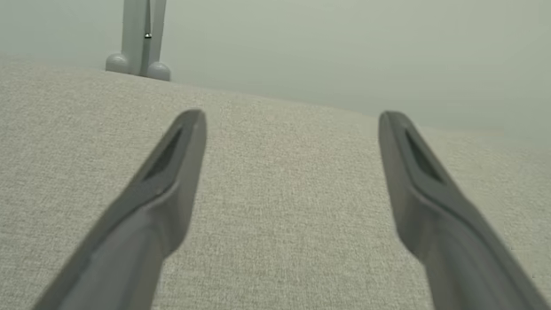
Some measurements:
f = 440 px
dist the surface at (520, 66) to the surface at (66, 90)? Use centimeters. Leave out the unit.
71.4
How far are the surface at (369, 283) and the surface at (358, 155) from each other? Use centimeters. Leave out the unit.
13.9
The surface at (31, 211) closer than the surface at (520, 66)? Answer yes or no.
Yes.
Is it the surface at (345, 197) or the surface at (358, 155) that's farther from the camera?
surface at (358, 155)
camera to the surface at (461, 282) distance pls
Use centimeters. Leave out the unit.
6.8
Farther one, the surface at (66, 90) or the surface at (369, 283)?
surface at (66, 90)
